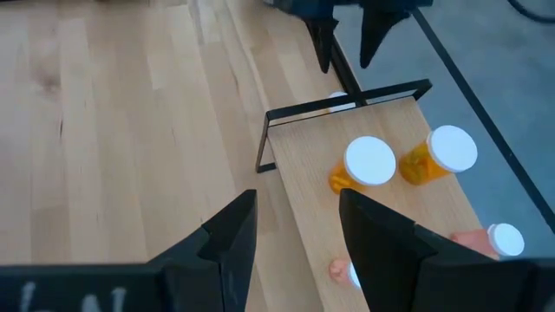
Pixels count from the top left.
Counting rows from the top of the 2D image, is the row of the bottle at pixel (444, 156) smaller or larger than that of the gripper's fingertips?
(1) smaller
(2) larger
(1)
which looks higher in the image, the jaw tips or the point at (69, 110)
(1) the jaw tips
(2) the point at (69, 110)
(2)
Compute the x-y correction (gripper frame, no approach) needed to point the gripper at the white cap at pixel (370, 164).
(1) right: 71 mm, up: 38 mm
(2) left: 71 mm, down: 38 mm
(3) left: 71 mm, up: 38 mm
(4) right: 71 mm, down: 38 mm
(4)
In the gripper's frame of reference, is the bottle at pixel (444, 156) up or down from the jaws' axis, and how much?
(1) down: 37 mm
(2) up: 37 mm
(1)
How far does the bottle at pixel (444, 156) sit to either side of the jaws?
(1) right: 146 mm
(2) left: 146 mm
(1)
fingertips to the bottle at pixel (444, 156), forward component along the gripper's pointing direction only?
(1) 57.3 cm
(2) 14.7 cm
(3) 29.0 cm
(2)
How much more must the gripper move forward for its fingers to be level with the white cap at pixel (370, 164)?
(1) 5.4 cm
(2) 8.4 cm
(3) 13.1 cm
(3)
